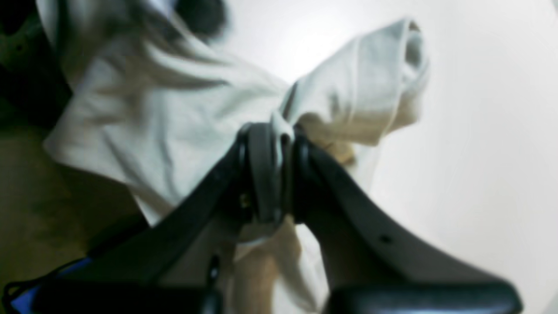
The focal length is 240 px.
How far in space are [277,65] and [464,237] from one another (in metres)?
0.29

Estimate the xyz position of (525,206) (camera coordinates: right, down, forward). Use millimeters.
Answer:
(308, 61, 294)

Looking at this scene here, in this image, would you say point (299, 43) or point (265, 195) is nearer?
point (265, 195)

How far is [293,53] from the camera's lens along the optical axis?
23.5cm

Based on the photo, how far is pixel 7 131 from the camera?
795 mm

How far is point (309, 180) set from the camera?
0.293 feet

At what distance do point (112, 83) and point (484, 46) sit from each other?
0.39m

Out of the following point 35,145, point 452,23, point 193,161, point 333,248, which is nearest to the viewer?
point 333,248

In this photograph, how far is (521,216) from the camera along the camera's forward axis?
29.4 centimetres

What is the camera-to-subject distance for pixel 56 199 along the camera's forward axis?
0.83m

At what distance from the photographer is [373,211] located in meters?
0.07

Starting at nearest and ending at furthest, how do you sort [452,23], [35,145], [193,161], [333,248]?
[333,248] → [193,161] → [452,23] → [35,145]

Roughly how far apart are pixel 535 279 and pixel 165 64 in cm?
49.8

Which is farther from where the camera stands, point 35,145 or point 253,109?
point 35,145

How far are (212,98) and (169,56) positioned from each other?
0.05m

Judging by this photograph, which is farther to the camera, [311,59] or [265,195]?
[311,59]

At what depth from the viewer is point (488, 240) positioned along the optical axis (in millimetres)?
286

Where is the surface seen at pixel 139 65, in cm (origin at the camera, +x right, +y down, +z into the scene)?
(-11.3, -7.4, 19.2)

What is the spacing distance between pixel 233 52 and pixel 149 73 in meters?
0.08

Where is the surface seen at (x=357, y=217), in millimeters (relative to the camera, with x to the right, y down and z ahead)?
(20, 16, 63)

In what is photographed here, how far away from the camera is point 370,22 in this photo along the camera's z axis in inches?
9.79

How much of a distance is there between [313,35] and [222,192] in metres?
0.21

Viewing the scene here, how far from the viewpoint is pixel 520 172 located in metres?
0.29
